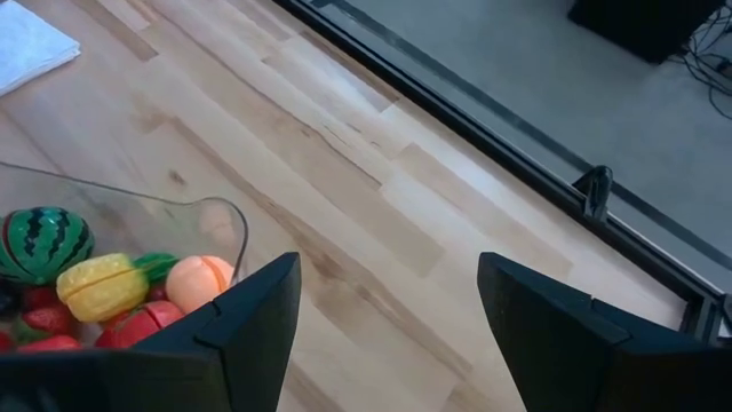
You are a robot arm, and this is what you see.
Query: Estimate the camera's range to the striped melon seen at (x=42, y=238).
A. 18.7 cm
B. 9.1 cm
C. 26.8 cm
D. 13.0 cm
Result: C.
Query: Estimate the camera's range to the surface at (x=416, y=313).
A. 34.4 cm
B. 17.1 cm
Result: A.
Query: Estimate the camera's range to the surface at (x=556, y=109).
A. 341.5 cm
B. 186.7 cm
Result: B.
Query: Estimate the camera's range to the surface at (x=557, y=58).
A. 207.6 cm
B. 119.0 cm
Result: A.
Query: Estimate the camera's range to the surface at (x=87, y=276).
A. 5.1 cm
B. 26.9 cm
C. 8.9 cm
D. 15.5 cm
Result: B.
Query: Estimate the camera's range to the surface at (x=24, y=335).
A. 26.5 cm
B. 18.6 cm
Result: A.
